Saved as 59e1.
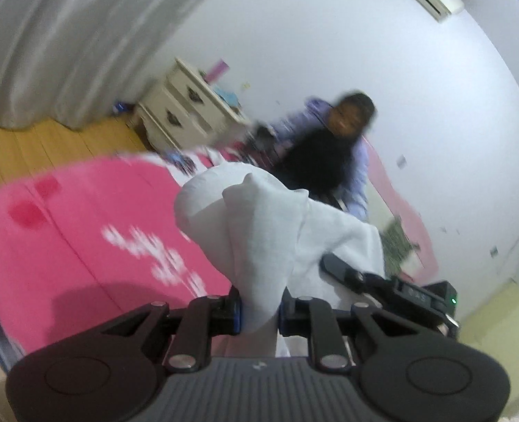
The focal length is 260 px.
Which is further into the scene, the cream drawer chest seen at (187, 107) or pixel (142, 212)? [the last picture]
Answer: The cream drawer chest seen at (187, 107).
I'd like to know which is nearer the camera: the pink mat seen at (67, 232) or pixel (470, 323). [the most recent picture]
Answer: The pink mat seen at (67, 232).
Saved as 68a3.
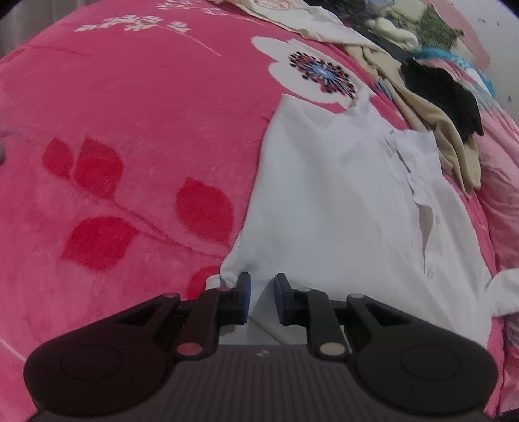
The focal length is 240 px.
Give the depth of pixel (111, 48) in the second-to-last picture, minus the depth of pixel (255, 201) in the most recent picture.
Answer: 0.71m.
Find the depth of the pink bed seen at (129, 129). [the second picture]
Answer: 0.18m.
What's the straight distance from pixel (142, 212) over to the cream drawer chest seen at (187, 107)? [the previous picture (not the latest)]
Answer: 1.12m.
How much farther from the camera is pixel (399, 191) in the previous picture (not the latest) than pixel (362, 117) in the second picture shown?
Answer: 1.23m.
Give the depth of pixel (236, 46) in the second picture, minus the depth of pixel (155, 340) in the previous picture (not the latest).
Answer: 0.23m.
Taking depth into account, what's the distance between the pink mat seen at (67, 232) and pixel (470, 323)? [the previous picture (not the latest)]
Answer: 2.47m.
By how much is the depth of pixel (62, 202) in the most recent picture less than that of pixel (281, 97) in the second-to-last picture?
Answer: 1.39m.
